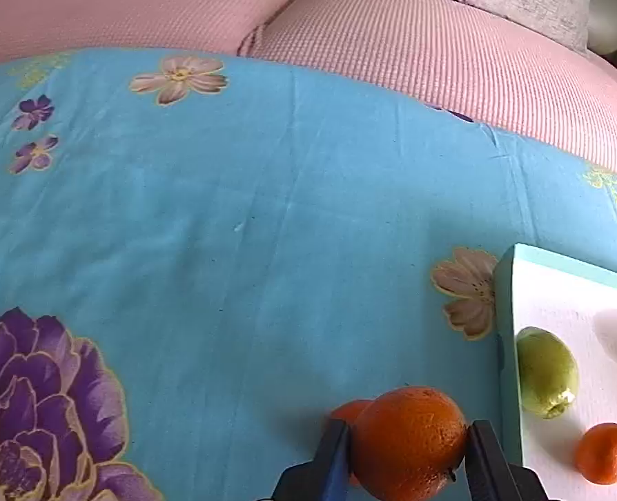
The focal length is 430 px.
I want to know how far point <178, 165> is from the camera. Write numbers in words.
twenty-eight centimetres

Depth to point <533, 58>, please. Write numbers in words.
fifty-one centimetres

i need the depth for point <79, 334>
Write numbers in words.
twenty centimetres

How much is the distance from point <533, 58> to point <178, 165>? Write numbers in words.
fifty-one centimetres

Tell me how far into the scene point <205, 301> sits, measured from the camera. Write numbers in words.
twenty-two centimetres

